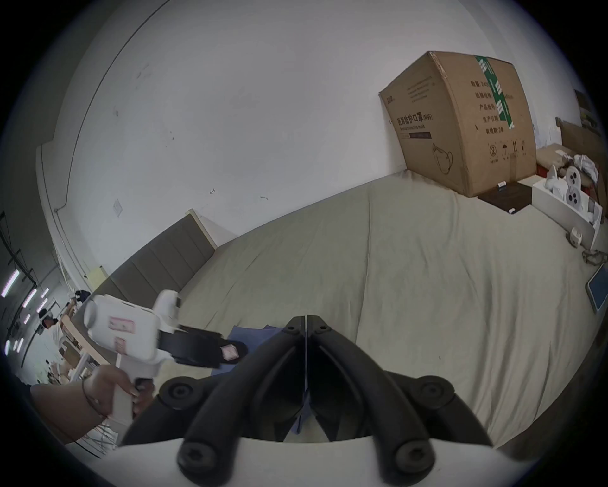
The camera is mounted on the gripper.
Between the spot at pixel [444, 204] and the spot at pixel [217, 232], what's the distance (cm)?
approx. 143.2 cm

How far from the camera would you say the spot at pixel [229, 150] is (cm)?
approx. 100.2 cm

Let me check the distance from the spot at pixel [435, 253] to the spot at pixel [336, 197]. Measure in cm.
approx. 74.2 cm

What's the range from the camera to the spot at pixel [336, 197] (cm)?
approx. 100.8 cm

